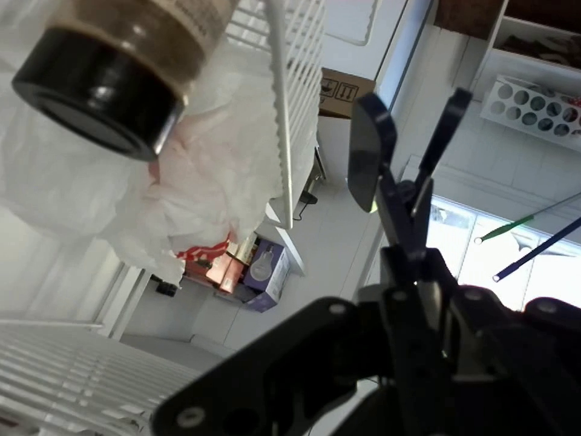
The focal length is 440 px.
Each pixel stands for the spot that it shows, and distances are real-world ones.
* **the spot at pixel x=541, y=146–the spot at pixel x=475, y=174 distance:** 0.27 metres
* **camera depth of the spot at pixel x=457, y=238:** 1.56 metres
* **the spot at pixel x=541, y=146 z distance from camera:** 1.56 metres
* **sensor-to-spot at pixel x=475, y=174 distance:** 1.57 metres
